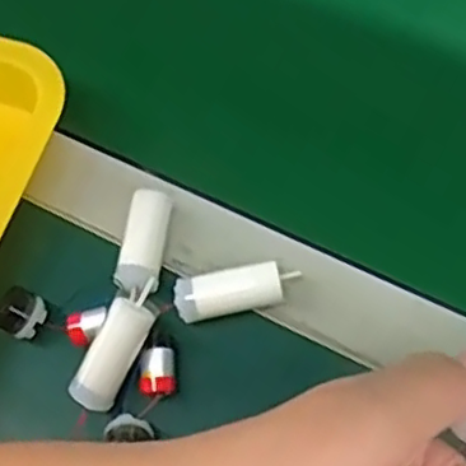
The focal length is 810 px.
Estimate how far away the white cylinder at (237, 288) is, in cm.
37.8
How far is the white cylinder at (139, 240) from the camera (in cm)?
39.5
